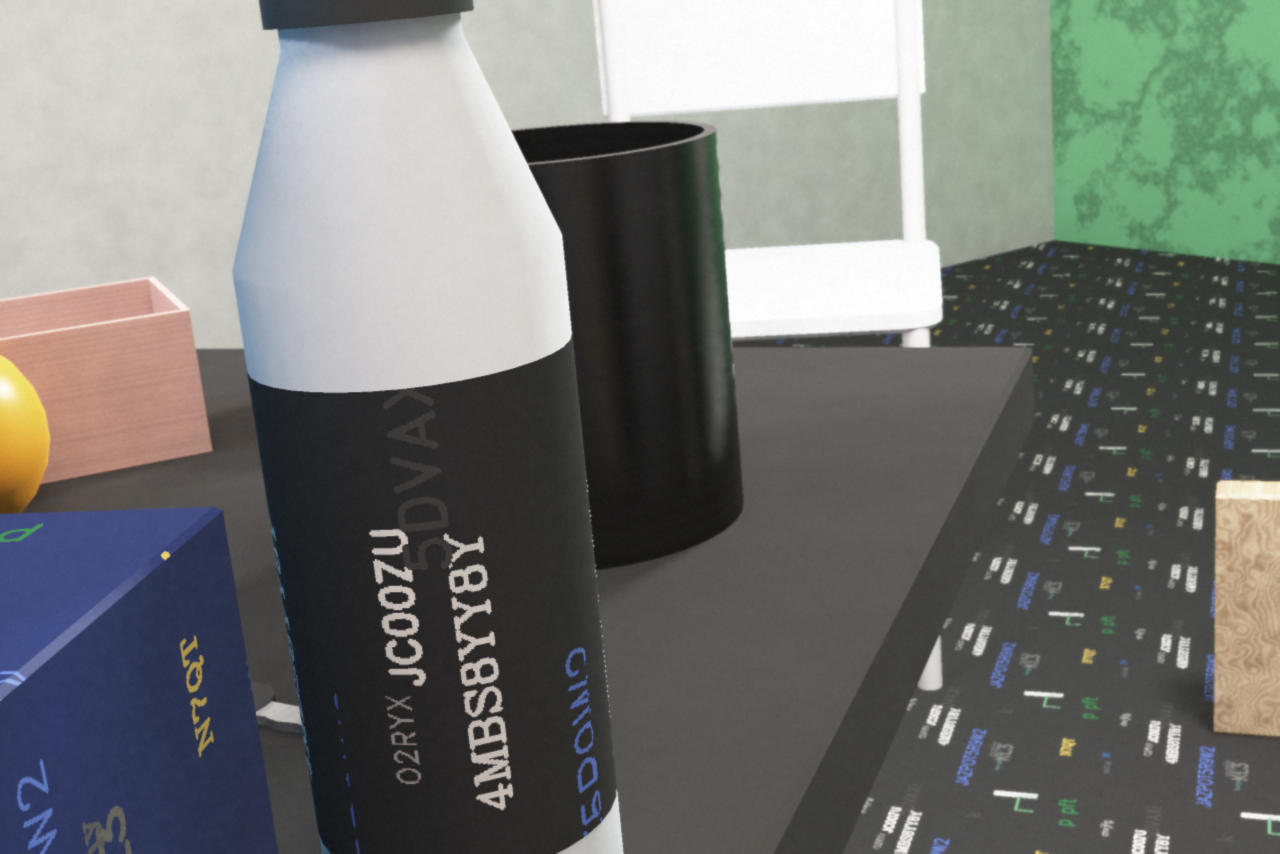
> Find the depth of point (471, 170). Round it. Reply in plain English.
Depth: 0.23 m.
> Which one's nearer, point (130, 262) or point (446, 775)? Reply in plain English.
I'd say point (446, 775).
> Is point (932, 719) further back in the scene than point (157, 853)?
Yes
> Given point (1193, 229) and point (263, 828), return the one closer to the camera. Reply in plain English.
Looks like point (263, 828).
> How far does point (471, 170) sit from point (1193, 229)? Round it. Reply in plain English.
I'd say 4.26 m.
